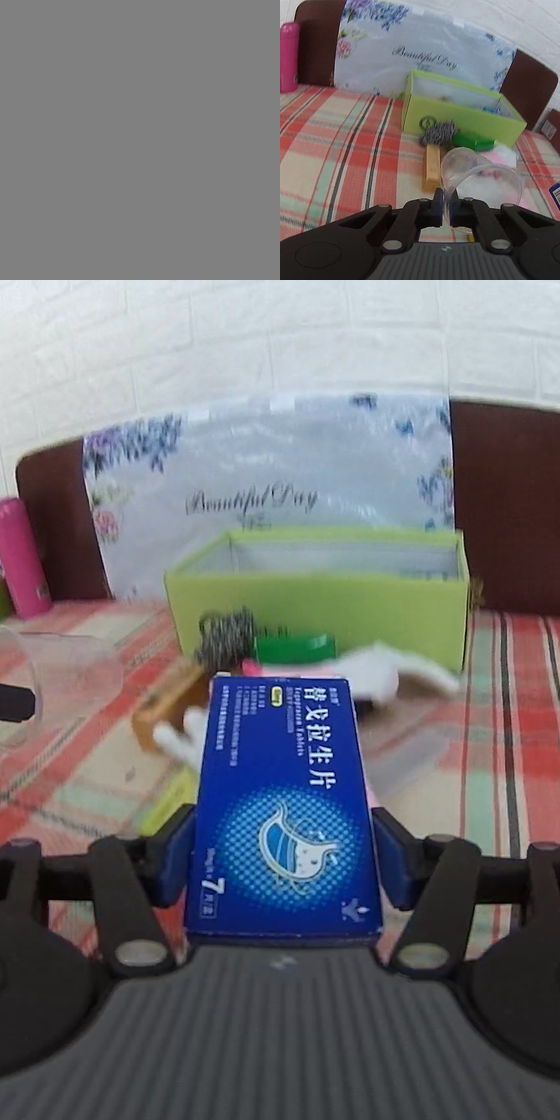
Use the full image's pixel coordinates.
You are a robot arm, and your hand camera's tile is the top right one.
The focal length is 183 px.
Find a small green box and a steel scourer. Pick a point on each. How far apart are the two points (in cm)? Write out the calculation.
Small green box: pixel (472, 141), depth ≈ 32.6 cm
Steel scourer: pixel (439, 133), depth ≈ 34.4 cm
Offset in the image plane ≈ 6.2 cm
Depth offset = 34.4 - 32.6 = 1.8 cm
Distance = sqrt(offset in the image plane^2 + depth offset^2) = sqrt(6.2^2 + 1.8^2) = 6.5 cm
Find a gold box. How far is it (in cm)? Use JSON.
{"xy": [433, 170], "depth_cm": 28.5}
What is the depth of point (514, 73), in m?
0.50
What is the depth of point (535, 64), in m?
0.48
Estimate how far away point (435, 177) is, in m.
0.27
